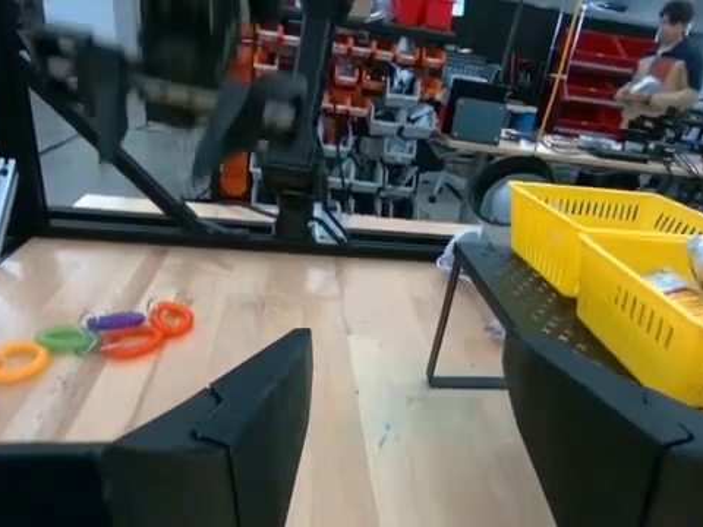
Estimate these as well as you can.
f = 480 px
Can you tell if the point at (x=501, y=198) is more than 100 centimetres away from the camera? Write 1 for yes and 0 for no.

0

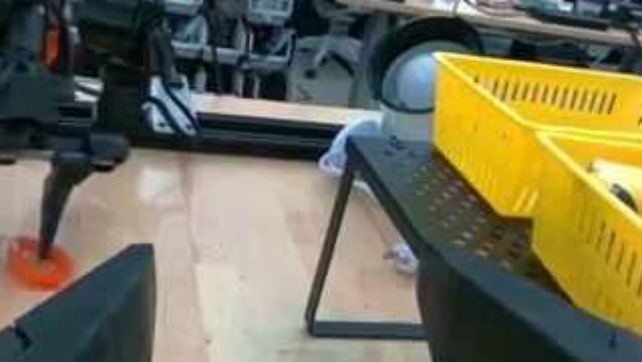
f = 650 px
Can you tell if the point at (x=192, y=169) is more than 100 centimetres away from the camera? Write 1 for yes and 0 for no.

0

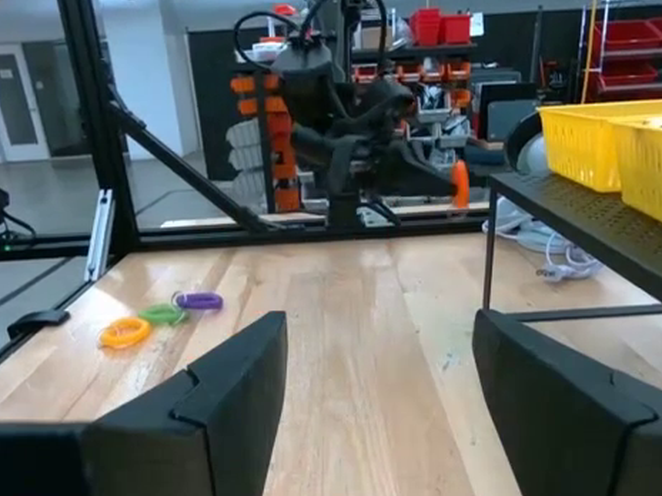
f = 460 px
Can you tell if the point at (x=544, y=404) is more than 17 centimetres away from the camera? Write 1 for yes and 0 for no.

0

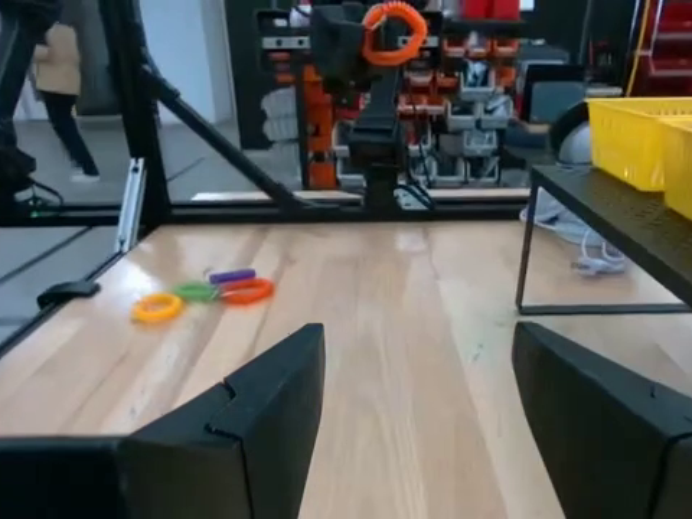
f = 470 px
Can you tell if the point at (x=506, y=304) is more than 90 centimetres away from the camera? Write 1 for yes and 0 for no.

0

